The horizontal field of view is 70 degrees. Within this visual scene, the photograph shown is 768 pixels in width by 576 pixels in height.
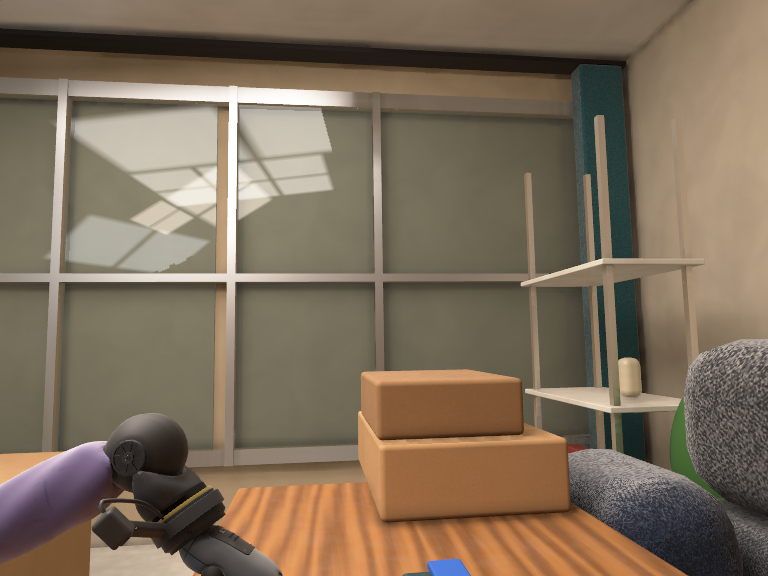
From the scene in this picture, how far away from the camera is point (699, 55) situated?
2986mm

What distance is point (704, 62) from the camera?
116.07 inches

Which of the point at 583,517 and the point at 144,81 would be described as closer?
the point at 583,517

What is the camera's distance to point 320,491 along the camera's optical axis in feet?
4.565

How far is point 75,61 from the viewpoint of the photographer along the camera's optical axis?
3.403 meters

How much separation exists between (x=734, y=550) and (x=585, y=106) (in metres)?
3.029

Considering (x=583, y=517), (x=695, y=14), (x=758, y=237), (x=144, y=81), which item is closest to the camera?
(x=583, y=517)

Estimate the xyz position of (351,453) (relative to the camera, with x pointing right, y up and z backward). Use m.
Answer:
(-0.196, -1.000, -3.289)

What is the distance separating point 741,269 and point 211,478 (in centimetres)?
311.2

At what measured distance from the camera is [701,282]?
2.976m

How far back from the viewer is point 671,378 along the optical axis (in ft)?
10.597

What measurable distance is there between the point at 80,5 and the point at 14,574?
281.9 centimetres

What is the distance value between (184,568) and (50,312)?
161.9 cm

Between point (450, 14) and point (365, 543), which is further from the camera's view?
point (450, 14)

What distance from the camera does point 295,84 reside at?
11.694 feet

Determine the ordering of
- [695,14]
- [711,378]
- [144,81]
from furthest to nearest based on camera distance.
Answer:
[144,81]
[695,14]
[711,378]

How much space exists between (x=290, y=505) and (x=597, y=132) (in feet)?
6.372

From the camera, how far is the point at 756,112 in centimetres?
260.2

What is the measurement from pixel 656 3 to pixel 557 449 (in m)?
2.941

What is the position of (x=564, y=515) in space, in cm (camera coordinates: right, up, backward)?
(38.8, -48.9, -117.1)

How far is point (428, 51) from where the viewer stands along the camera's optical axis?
346.7 centimetres

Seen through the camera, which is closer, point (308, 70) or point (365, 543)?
point (365, 543)

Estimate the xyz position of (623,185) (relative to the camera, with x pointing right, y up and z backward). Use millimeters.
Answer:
(1549, 663, -3520)
